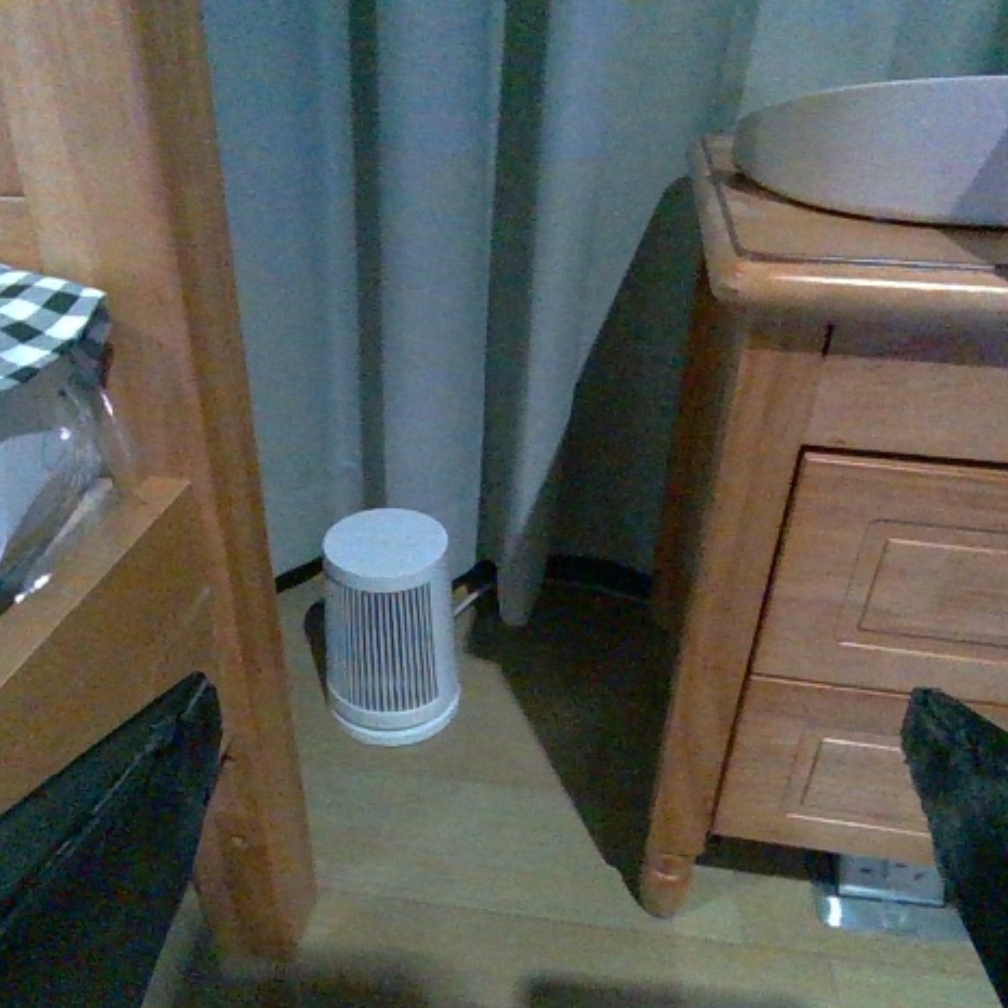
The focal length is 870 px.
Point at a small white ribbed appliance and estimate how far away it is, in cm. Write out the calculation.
Position in the image: (390, 632)
Opposite edges: (378, 509), (398, 744)
Size in pixels = √((398 - 378)² + (744 - 509)²) = 236 px
Real size ≈ 22.4 cm
Depth = focal length × real size / size in pixels = 870 × 22.4 / 236 = 82.6 cm
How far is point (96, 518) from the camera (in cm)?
37.6
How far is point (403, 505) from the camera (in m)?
0.89
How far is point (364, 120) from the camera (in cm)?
73.7
